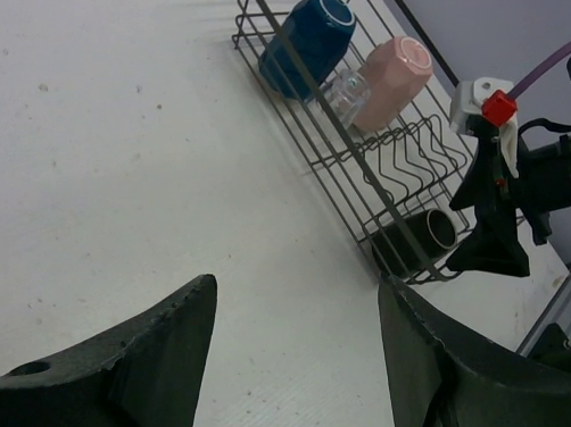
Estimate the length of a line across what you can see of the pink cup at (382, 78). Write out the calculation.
Physical size ~ 7.6 cm
Opposite edges: (365, 61), (408, 104)
Size in pixels = sqrt((408 - 365)**2 + (104 - 61)**2) = 61 px
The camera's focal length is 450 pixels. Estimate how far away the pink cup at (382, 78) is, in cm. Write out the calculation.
Distance from the camera = focal length * physical size / size in pixels = 450 * 7.6 / 61 = 56.1 cm
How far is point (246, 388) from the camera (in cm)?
40.6
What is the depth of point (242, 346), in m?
0.421
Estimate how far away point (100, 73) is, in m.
0.456
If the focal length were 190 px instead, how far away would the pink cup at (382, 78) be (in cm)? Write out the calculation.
Distance from the camera = focal length * physical size / size in pixels = 190 * 7.6 / 61 = 23.7 cm
